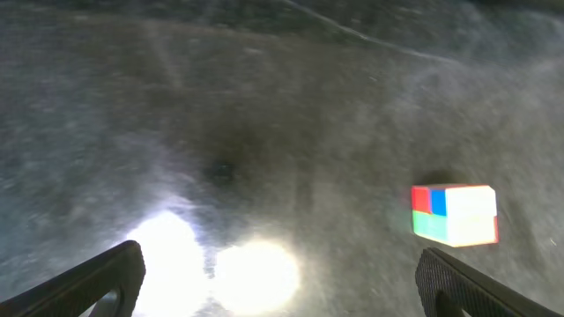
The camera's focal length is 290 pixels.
Query: Can you tell if the cube at x=454, y=214 is more than 0.5 m away from the camera?
Result: No.
Query: Report the depth value at pixel x=560, y=183. A rough figure will do.
Result: 0.34 m.
Query: Range to pixel x=351, y=303? A rough figure will do.
Result: 0.28 m.
Query: Checking: how far is pixel x=239, y=71 from my camera right now? A rough figure will do.
Result: 0.27 m.
